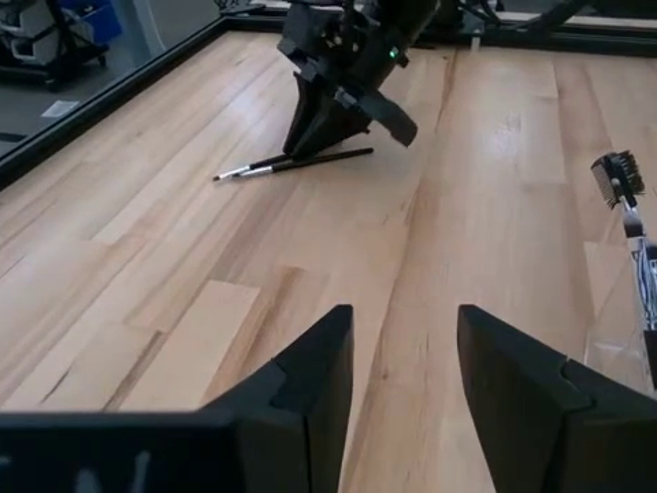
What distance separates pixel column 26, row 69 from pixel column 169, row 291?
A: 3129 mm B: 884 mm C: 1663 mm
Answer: A: 3129 mm
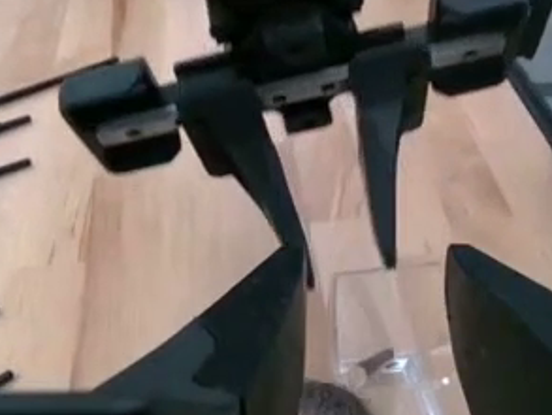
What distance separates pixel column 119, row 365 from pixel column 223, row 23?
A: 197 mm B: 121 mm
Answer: A: 197 mm
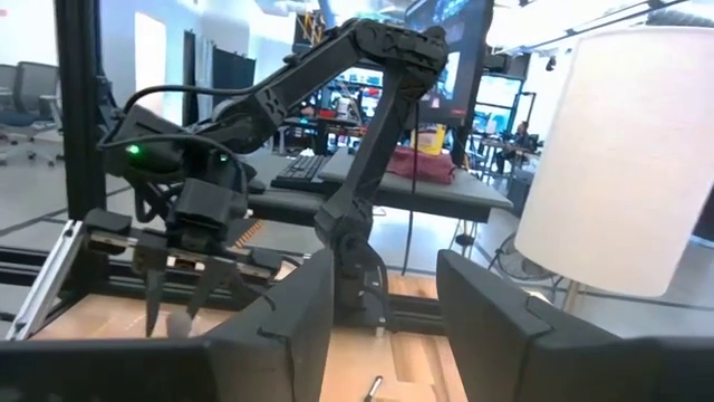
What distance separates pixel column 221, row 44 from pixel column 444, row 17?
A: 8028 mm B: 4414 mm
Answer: B: 4414 mm
